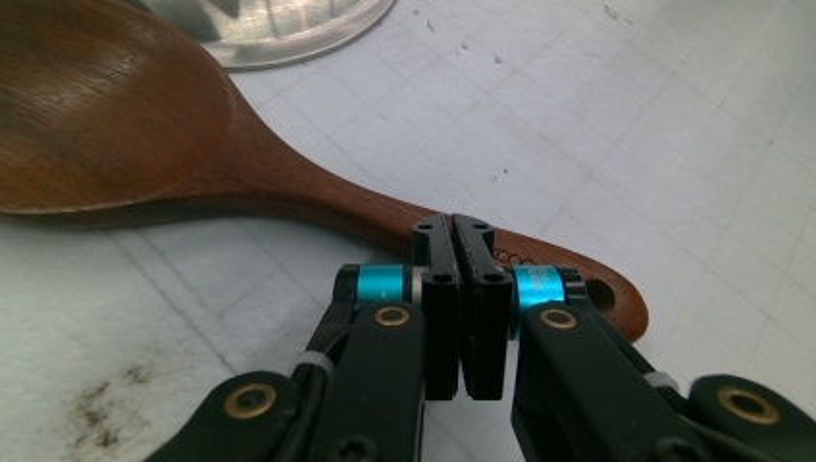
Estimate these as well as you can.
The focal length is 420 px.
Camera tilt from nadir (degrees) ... 28
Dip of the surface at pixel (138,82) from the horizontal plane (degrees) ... 11
